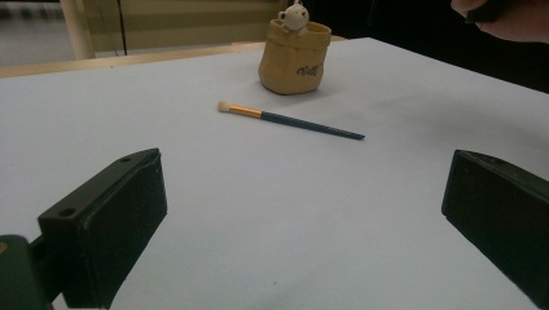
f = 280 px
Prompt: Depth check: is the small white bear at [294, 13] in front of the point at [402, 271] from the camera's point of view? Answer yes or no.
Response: No.

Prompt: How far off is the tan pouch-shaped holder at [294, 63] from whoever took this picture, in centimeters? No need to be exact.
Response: Its depth is about 33 centimeters.

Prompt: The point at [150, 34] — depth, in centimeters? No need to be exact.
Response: It's roughly 147 centimeters from the lens.

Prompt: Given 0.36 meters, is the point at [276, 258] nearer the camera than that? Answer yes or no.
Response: Yes.

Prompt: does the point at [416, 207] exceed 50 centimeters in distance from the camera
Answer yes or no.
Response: No.

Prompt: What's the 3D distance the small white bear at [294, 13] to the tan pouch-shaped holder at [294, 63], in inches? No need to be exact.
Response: Looks like 2 inches.

